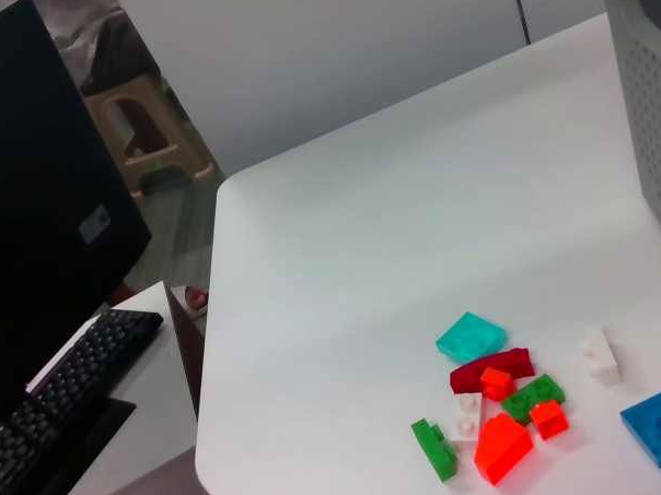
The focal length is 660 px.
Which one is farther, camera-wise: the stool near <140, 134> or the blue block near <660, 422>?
The stool
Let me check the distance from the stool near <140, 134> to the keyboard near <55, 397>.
About 195.1 centimeters
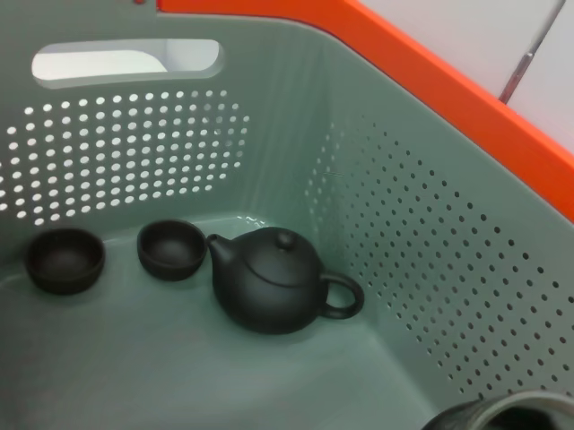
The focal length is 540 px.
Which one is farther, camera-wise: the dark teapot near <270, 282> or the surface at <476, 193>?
The dark teapot near <270, 282>
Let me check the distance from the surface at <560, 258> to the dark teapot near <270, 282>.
About 17.3 centimeters
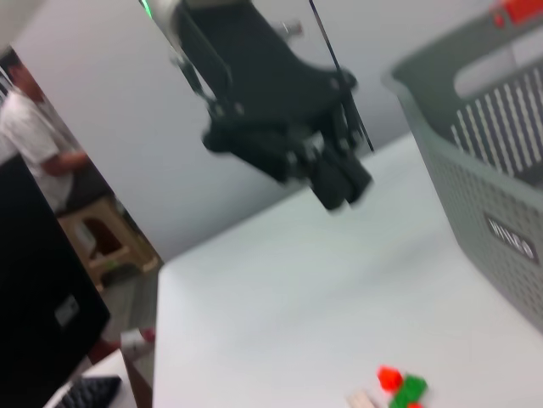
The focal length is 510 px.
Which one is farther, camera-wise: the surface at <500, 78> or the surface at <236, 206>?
The surface at <236, 206>
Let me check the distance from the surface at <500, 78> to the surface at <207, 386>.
About 40.5 centimeters
